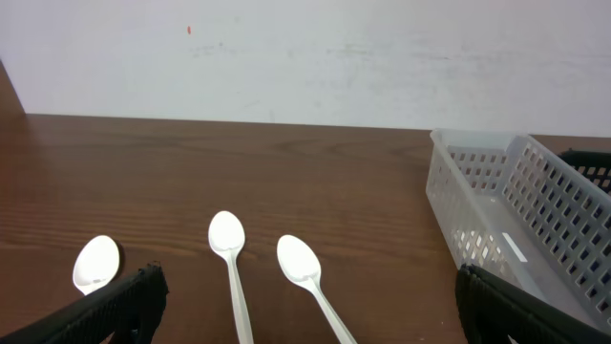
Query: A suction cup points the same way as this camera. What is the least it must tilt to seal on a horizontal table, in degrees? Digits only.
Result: 58
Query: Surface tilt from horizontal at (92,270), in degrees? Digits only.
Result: 2
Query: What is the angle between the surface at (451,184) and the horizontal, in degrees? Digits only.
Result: 80
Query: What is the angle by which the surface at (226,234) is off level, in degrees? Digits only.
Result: 2
